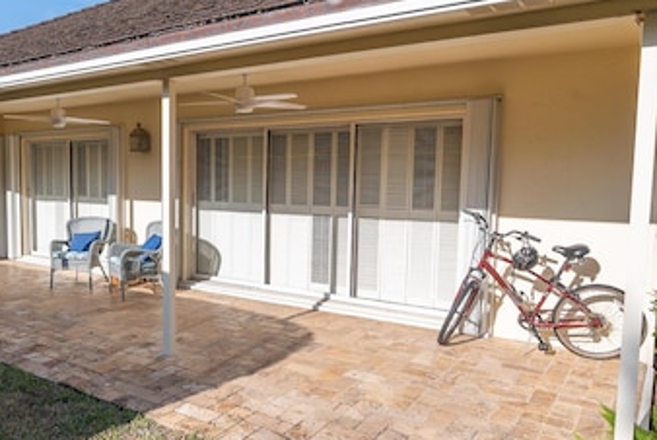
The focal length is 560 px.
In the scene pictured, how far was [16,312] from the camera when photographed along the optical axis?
6352 millimetres

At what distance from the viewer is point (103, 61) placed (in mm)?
4819

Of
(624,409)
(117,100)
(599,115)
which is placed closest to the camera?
(624,409)

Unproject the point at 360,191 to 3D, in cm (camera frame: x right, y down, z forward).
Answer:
(34, -34, 701)

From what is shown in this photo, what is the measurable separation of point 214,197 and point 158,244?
3.50 ft

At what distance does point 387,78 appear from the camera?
653 cm

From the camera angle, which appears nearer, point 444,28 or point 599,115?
point 444,28

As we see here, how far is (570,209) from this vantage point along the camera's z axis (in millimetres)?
5880

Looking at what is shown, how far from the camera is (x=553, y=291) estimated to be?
576cm

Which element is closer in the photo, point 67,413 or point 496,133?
point 67,413

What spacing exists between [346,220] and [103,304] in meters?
3.33

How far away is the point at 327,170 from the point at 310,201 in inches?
18.5

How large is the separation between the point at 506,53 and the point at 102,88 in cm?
402

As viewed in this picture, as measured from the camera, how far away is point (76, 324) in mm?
6011

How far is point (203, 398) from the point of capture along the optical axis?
4.21 metres

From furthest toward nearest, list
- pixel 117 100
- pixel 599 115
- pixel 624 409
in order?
pixel 117 100, pixel 599 115, pixel 624 409

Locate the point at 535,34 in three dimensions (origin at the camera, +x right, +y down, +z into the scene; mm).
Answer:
(1425, -1317, 4305)

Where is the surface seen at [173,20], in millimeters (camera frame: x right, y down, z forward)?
(-1427, -1820, 4977)

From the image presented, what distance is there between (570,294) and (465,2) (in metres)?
3.38

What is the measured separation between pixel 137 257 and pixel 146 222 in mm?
1198

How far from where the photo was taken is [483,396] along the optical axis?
4.64 meters

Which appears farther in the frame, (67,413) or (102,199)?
(102,199)

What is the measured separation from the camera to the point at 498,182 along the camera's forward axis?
6097 mm
